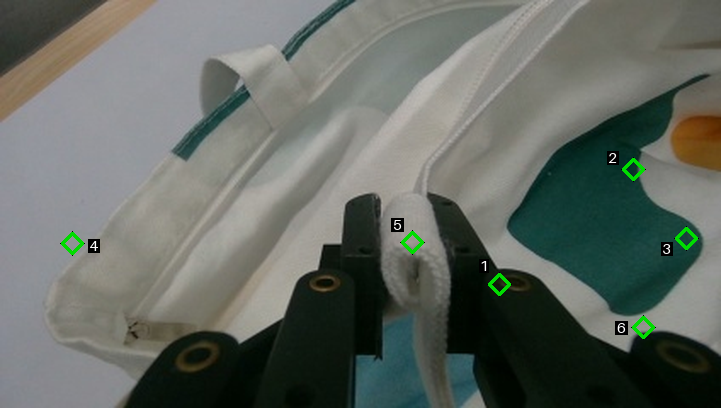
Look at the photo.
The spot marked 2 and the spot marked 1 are 8.4 inches apart.
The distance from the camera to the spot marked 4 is 9.6 inches.
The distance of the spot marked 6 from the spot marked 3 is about 2.2 inches.
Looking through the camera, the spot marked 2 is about 8.9 inches away.
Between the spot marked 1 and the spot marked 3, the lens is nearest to the spot marked 1.
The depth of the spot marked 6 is 7.6 inches.
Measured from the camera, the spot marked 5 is 3.1 inches away.
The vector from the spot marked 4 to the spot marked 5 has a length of 10.3 inches.
